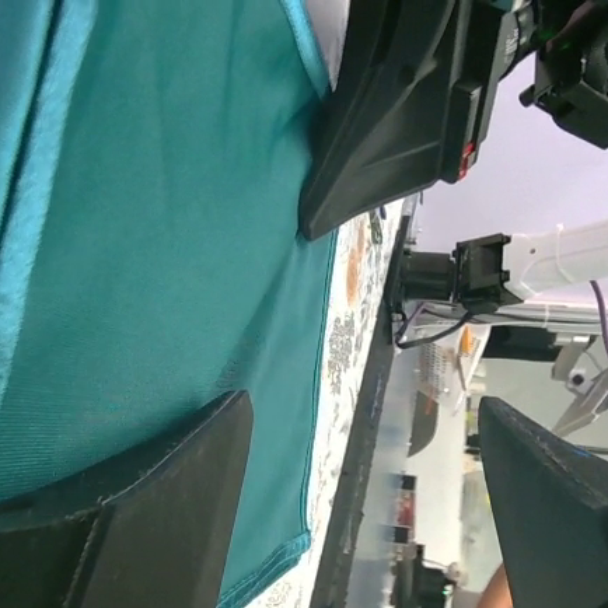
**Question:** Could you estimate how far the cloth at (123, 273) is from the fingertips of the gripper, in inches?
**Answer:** 2.7 inches

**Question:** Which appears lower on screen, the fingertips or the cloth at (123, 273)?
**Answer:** the fingertips

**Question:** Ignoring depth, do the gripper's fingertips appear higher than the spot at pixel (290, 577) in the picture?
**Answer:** yes

